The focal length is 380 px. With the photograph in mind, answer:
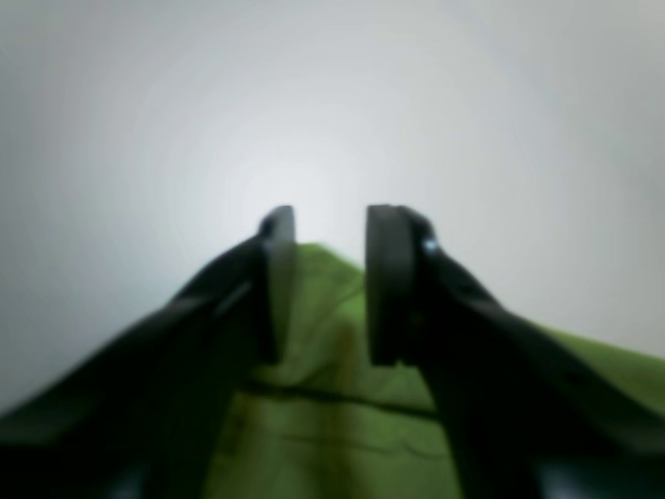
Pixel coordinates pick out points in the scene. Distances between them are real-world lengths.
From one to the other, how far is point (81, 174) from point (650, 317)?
31.1 centimetres

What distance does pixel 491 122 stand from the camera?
9.45 inches

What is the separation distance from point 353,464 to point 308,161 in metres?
0.147

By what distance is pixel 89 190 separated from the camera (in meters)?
0.178

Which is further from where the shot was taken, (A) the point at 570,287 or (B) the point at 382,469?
(A) the point at 570,287

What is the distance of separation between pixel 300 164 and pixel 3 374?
6.17 inches

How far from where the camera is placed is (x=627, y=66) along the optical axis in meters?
0.289

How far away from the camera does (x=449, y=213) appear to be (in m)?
0.209

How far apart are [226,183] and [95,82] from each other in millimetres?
91

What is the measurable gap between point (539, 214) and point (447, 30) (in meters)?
0.146

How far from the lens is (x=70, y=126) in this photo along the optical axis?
188mm

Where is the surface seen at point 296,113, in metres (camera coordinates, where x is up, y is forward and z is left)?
(0.077, 0.215, 0.021)

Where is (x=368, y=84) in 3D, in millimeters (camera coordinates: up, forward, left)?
(101, 233, -22)

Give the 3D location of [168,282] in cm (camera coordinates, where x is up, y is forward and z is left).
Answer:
(-1.5, 16.8, 7.3)

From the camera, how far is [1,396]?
0.142m

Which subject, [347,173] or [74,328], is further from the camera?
[347,173]

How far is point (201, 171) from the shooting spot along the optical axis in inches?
7.55

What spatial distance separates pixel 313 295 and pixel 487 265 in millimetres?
96

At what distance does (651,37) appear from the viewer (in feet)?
1.017

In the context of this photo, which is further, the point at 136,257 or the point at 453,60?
the point at 453,60

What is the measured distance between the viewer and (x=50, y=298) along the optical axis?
0.158 metres
